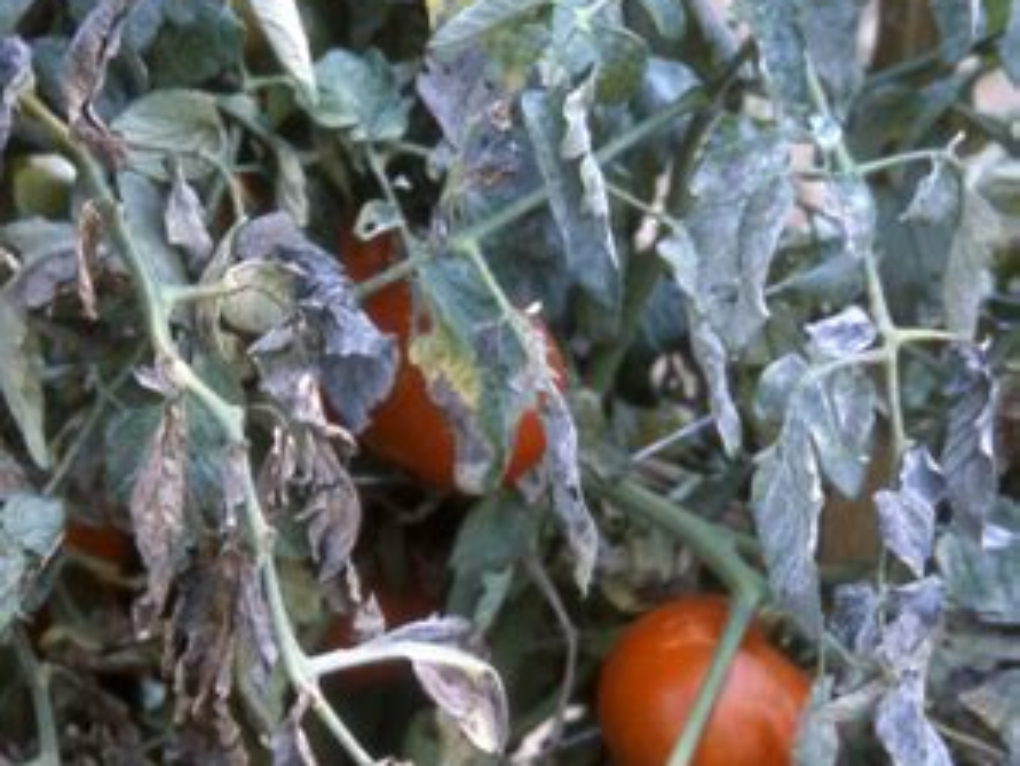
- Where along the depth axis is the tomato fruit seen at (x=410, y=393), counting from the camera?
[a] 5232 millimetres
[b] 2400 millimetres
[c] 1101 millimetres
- c
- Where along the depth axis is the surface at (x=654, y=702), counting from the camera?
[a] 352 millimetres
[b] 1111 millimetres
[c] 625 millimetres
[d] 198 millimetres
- b
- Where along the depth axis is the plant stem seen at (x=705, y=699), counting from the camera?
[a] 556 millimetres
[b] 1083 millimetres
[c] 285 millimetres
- b
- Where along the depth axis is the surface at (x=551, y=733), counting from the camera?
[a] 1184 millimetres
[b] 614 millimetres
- a
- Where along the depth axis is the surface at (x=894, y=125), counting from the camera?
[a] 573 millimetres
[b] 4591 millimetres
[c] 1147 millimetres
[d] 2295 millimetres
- c
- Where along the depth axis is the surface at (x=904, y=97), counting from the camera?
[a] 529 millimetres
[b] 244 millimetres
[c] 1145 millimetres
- c
